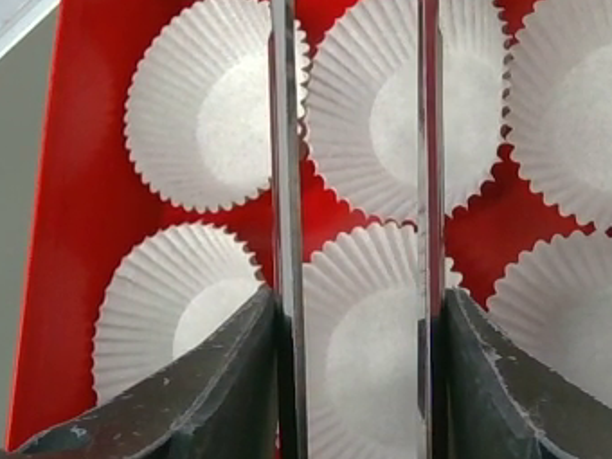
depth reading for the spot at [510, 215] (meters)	0.215
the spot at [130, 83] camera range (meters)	0.251
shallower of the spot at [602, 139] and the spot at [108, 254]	spot at [602, 139]
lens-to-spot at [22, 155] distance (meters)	0.312
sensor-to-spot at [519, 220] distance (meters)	0.213
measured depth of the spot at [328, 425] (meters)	0.221
